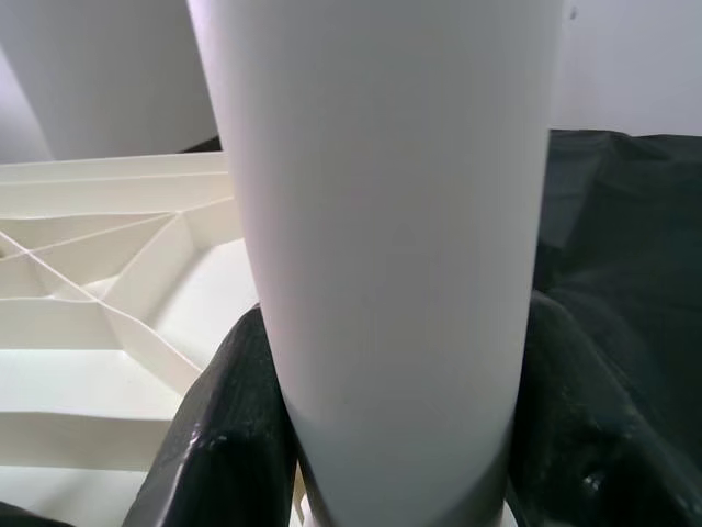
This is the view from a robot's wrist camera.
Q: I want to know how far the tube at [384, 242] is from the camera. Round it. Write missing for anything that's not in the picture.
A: The depth is 5cm.
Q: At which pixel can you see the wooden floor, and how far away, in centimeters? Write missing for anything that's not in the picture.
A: missing
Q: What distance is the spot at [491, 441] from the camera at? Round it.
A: Looks like 6cm.
